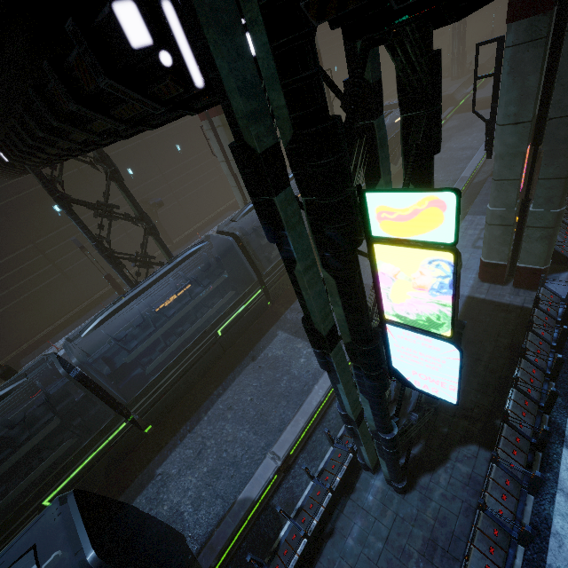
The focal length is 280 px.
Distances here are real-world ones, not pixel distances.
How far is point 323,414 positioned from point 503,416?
6.03 m

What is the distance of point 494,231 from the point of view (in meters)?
11.1

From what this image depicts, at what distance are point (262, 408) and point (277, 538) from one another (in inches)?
189

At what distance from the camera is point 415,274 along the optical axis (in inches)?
114

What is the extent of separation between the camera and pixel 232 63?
2.59 metres

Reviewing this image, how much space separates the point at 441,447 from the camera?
8586mm

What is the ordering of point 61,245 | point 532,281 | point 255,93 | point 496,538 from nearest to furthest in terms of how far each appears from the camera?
point 255,93, point 496,538, point 532,281, point 61,245

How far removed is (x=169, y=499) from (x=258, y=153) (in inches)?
524

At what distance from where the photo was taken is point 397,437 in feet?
19.7

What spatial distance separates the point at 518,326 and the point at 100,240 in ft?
59.5

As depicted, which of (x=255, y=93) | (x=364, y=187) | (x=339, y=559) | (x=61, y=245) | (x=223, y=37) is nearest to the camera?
(x=223, y=37)

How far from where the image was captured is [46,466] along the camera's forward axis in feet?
32.1

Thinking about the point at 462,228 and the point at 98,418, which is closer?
the point at 98,418

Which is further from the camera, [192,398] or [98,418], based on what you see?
[192,398]

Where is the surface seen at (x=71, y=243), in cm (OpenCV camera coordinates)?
(-1742, -331, 2328)

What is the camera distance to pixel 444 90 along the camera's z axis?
1635 inches

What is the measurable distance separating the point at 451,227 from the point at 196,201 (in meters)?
31.5

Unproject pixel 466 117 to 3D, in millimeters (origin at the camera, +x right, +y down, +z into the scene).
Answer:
(21152, -19299, 32938)

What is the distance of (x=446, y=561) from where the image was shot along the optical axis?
22.4 feet

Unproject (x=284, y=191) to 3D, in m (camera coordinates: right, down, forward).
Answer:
(0.01, -1.12, 3.42)

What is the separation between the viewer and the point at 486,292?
40.4 feet

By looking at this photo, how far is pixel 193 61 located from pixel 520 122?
33.5 ft

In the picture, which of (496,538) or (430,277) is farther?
(496,538)
